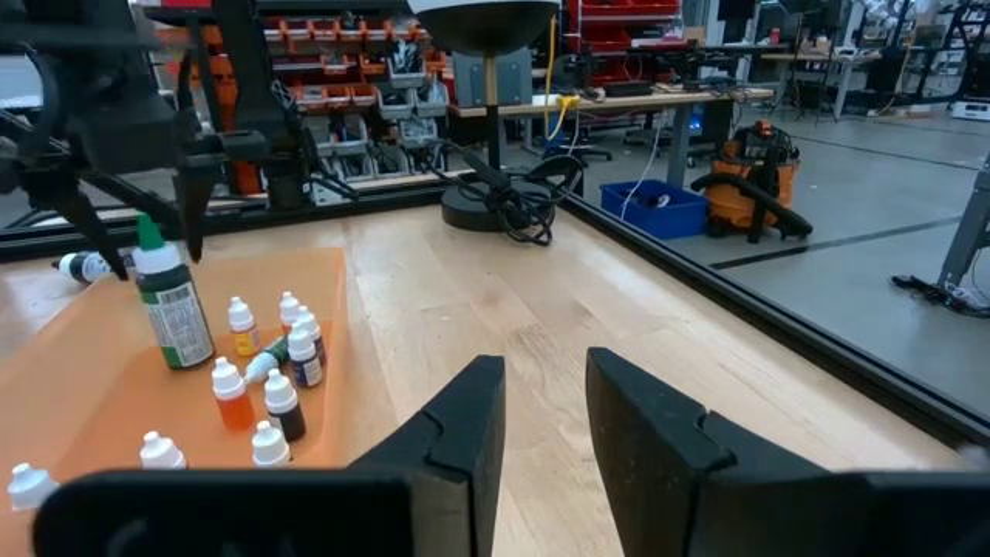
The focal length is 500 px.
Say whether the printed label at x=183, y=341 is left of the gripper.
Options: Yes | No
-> Yes
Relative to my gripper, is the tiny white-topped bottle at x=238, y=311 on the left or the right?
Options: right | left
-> left
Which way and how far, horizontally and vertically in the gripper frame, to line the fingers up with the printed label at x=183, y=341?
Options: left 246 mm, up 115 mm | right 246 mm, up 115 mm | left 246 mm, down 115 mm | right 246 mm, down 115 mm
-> left 246 mm, down 115 mm
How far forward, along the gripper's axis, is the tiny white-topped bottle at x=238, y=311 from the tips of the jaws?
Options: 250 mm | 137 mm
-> 250 mm
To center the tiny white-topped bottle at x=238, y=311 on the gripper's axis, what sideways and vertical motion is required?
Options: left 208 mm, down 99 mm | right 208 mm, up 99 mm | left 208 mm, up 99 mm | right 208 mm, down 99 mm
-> left 208 mm, down 99 mm
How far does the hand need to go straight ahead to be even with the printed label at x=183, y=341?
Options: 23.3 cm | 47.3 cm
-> 23.3 cm
